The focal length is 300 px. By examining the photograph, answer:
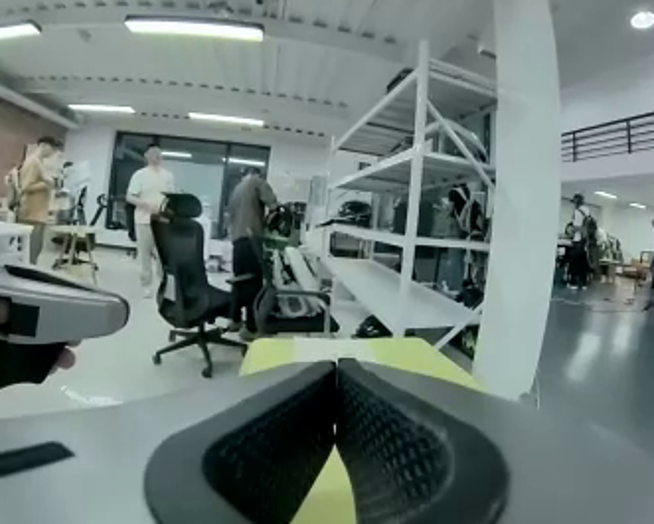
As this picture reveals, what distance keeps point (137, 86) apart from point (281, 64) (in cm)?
247.5

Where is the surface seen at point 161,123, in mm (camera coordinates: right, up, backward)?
(-3083, 2443, -4722)

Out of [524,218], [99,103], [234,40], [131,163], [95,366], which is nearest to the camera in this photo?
[524,218]

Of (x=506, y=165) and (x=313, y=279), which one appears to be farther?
(x=313, y=279)

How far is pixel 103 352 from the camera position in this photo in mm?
1883

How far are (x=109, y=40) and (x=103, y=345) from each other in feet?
10.883

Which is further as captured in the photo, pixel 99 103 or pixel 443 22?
pixel 99 103

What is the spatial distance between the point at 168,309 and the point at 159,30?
221.5cm

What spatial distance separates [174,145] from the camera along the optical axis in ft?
16.046

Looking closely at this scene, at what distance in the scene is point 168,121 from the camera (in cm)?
474.4

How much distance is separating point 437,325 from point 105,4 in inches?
150.00

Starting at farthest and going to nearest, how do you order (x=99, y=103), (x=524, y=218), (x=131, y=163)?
1. (x=131, y=163)
2. (x=99, y=103)
3. (x=524, y=218)

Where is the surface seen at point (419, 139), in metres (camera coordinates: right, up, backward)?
(0.428, 0.556, -1.257)

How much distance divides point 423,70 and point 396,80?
594mm

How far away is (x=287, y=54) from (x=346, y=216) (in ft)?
6.625

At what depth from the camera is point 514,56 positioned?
112.0cm

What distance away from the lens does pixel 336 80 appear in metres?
3.454

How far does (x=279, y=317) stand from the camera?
72.68 inches

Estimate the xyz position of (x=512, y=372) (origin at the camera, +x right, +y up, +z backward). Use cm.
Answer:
(89.2, -56.4, -130.1)

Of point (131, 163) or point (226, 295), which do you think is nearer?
point (226, 295)

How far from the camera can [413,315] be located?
5.232ft

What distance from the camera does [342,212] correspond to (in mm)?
2788

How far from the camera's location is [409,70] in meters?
1.597
